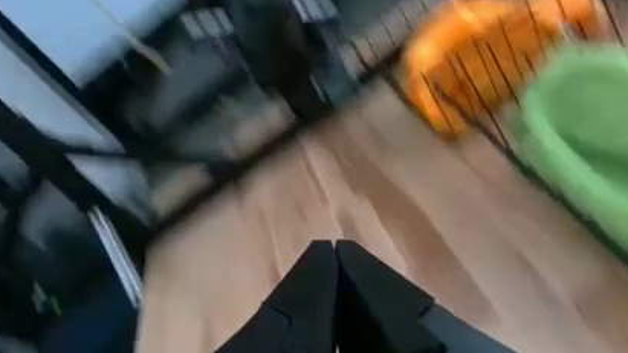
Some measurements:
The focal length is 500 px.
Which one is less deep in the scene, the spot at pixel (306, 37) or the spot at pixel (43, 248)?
the spot at pixel (306, 37)

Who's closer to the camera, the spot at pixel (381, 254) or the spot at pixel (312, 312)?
the spot at pixel (312, 312)

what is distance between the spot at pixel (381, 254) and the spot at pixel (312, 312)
17.8 inches

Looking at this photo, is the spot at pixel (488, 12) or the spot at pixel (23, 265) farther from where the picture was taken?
the spot at pixel (23, 265)

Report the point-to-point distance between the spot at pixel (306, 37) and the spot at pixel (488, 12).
8.2 inches

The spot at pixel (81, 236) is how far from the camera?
34.8 inches

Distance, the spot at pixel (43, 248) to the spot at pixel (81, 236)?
3.1 inches

